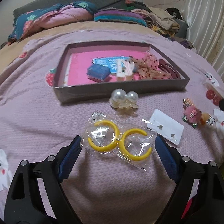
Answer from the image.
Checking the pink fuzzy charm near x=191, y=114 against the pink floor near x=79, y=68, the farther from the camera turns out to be the pink floor.
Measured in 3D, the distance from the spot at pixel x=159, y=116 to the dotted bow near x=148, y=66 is 14.0 centimetres.
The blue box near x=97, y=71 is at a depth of 20.0 centimetres.
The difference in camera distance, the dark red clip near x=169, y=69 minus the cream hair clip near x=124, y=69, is 3.9 centimetres.
